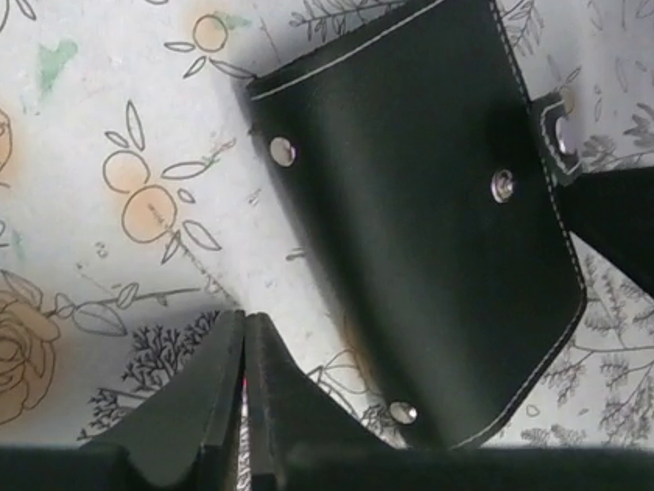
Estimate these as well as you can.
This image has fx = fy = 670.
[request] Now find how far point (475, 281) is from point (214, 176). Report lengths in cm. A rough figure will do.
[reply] 7
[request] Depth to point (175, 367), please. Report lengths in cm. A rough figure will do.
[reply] 14
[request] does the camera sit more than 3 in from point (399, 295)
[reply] Yes.
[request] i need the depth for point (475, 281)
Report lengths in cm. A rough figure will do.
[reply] 17
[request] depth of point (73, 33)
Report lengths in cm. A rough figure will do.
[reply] 13
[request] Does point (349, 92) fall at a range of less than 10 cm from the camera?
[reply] No.
